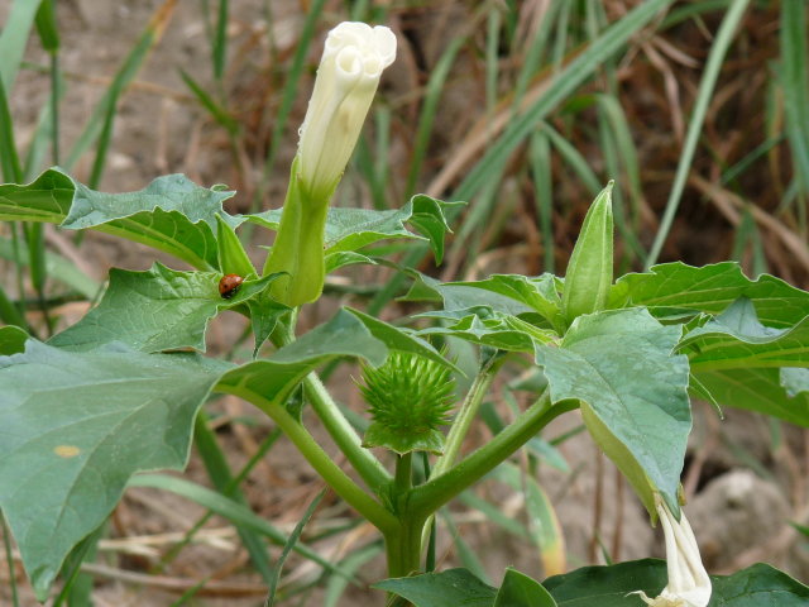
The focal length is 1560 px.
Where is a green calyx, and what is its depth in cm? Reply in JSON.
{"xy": [298, 245], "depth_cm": 36.7}
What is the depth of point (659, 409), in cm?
30.5
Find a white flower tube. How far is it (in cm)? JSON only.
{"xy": [325, 153], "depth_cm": 36.2}
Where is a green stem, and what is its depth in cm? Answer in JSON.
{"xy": [320, 460], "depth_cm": 36.0}
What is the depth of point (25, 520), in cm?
27.7
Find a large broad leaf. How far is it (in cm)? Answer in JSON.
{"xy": [156, 311], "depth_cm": 36.5}
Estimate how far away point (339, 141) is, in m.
0.361
